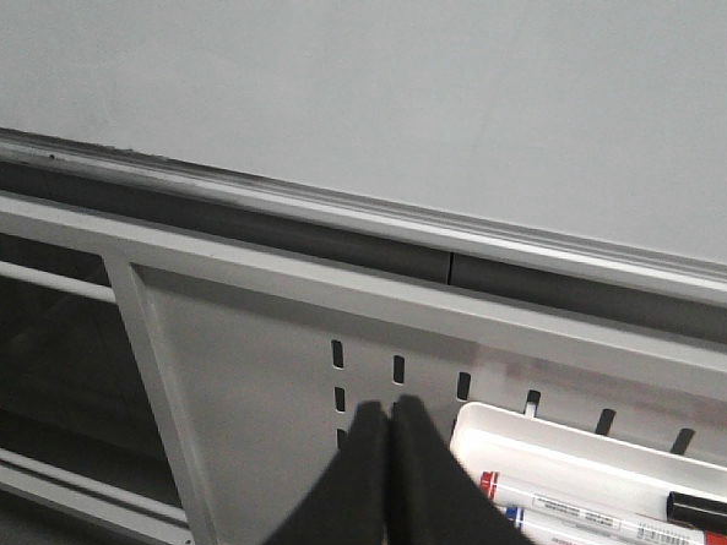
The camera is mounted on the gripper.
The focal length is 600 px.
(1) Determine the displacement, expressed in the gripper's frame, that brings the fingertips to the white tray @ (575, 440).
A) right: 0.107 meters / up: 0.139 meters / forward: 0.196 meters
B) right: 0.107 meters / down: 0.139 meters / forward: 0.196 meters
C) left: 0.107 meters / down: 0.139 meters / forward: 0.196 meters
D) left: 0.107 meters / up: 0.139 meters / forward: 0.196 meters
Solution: B)
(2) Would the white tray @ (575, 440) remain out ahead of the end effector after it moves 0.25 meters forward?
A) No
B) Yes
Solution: A)
